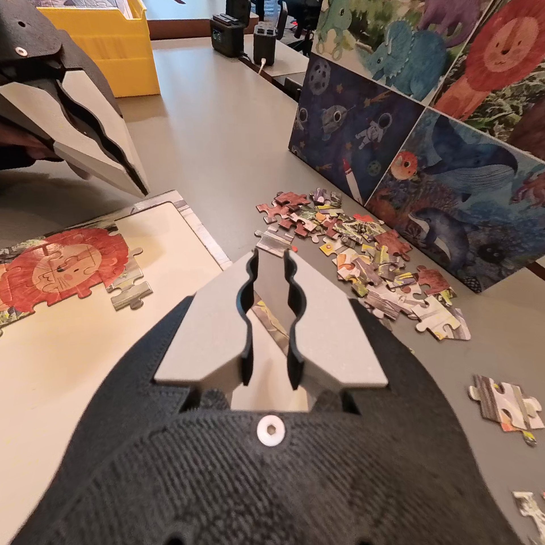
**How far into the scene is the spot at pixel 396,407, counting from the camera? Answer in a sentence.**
Seen from the camera, the spot at pixel 396,407 lies at a depth of 2 in.

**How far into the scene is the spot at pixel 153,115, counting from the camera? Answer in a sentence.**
Seen from the camera, the spot at pixel 153,115 lies at a depth of 14 in.

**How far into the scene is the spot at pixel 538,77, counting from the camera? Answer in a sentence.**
Seen from the camera, the spot at pixel 538,77 lies at a depth of 6 in.

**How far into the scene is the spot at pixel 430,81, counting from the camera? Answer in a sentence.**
Seen from the camera, the spot at pixel 430,81 lies at a depth of 8 in.

